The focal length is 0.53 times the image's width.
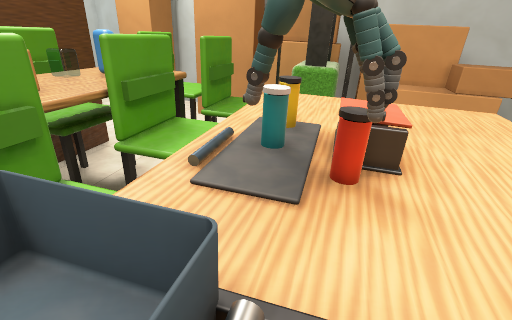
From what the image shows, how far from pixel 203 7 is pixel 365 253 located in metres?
3.300

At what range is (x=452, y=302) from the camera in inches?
8.27

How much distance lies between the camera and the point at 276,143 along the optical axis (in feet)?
1.477

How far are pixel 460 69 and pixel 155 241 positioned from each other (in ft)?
10.039

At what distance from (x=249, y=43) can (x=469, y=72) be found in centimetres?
206.4

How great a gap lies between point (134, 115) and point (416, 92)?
7.885 feet

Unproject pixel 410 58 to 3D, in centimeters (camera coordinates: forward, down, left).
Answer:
(272.8, -99.8, -151.8)

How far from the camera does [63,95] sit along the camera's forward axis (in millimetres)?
1009

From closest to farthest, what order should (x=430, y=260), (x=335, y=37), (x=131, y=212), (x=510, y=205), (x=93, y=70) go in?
1. (x=131, y=212)
2. (x=430, y=260)
3. (x=510, y=205)
4. (x=93, y=70)
5. (x=335, y=37)

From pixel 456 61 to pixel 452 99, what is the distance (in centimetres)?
46.2

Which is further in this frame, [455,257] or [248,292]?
[455,257]

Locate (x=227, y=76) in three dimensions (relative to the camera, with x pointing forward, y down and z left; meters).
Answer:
(2.068, -0.622, 0.212)

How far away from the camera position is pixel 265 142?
1.489 ft

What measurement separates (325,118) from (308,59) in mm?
1620

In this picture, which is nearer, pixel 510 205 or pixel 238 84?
pixel 510 205

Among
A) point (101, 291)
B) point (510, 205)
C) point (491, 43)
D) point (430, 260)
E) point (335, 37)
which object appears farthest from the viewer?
point (491, 43)

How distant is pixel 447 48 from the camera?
2613 mm

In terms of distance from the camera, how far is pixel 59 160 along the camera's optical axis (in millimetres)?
2080

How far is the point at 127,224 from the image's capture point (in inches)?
7.13

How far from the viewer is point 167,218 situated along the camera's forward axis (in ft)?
0.552

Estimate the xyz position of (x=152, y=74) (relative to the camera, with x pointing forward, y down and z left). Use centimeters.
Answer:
(134.6, -41.5, 50.2)

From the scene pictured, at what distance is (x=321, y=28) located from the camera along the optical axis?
2017mm

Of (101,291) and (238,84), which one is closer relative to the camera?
(101,291)
